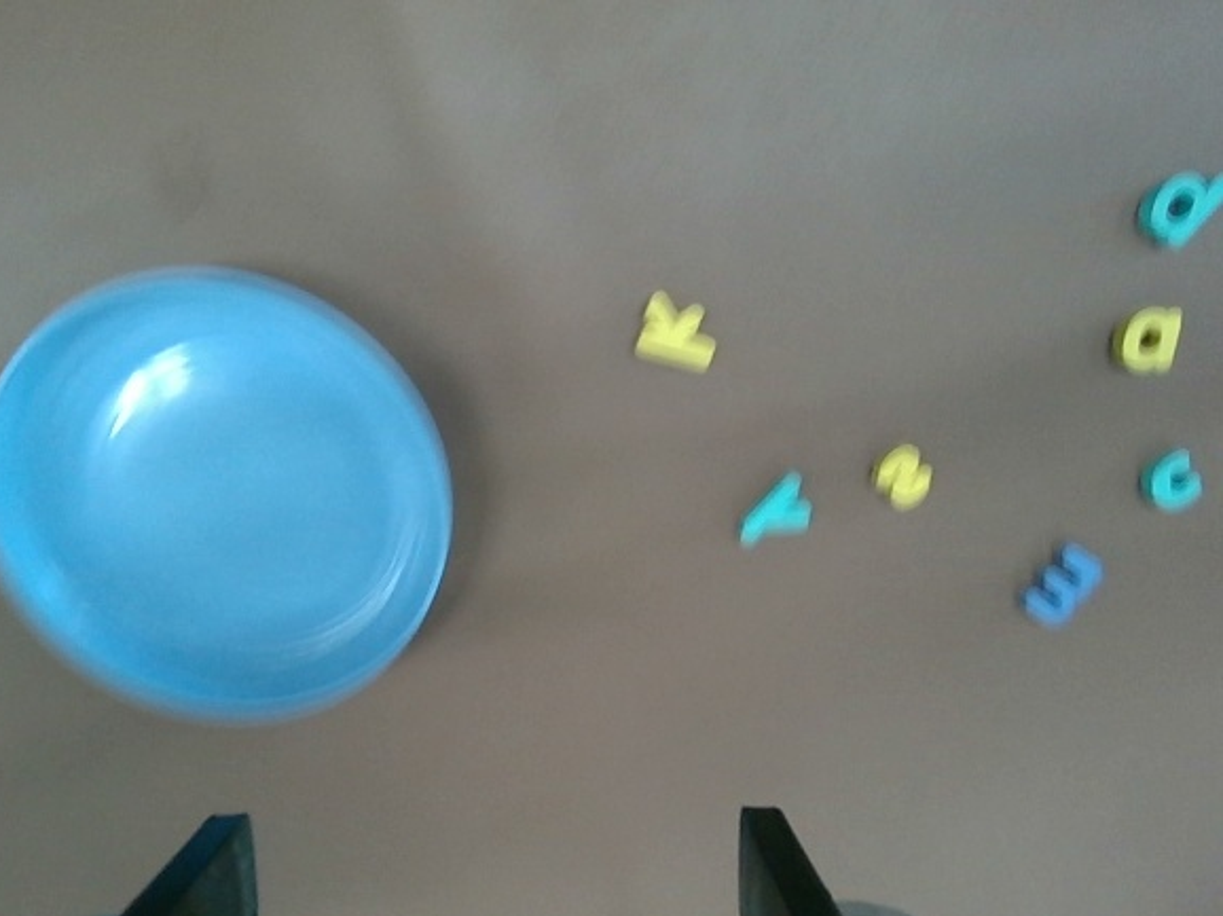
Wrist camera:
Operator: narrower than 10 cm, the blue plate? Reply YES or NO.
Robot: NO
